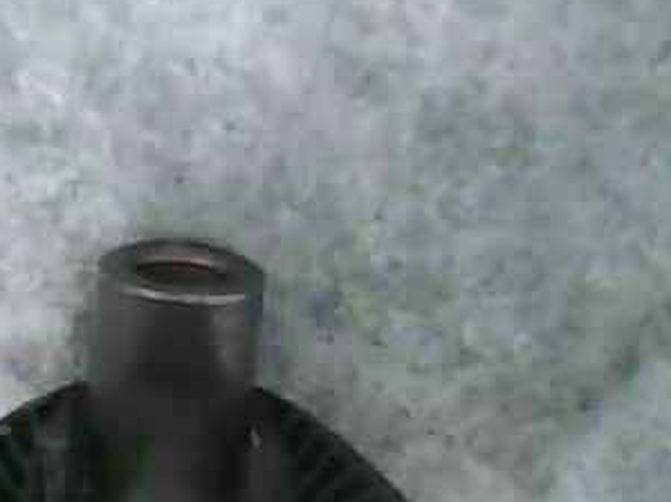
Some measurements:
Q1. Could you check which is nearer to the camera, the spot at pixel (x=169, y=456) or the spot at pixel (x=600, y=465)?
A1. The spot at pixel (x=169, y=456) is the nearer one.

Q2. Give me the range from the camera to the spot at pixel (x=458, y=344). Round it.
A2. Around 0.13 metres.

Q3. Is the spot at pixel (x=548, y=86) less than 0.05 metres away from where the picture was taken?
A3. No.

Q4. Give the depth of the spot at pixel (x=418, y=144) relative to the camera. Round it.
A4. 0.12 metres from the camera.

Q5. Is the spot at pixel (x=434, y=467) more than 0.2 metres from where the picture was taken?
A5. No.

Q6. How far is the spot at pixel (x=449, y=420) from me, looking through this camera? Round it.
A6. Its depth is about 0.13 metres.

